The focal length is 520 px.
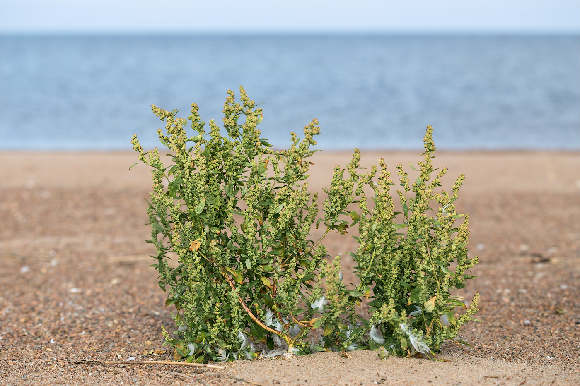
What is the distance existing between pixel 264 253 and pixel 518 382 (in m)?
1.57

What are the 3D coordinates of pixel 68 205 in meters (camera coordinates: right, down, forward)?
(-3.73, 0.21, 8.75)

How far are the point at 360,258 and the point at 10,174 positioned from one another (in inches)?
401

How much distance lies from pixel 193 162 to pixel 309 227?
0.77 m

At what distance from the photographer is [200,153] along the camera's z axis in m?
2.98

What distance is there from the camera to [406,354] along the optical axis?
10.2 ft

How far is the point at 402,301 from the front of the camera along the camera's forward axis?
10.0ft

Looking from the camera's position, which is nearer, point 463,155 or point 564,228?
point 564,228

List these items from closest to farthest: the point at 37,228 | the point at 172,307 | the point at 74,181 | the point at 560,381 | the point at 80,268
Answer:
the point at 560,381, the point at 172,307, the point at 80,268, the point at 37,228, the point at 74,181

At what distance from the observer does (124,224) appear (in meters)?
7.89

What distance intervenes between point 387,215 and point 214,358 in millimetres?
1342

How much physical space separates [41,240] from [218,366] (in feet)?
16.3

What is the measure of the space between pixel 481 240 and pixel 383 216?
4.70 meters

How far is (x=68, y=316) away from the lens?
449 centimetres

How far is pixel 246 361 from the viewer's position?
312cm

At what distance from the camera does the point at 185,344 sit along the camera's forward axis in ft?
10.5

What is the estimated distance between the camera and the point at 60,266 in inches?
238

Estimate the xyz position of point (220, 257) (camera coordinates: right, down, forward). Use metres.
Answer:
(-0.40, 0.37, 2.95)

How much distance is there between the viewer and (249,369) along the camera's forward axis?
3.02 meters

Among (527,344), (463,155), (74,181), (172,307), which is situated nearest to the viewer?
(527,344)

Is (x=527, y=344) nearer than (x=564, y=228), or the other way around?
(x=527, y=344)

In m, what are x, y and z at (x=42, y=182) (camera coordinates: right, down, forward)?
(-4.92, -0.21, 10.34)

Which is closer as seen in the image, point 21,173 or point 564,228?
point 564,228
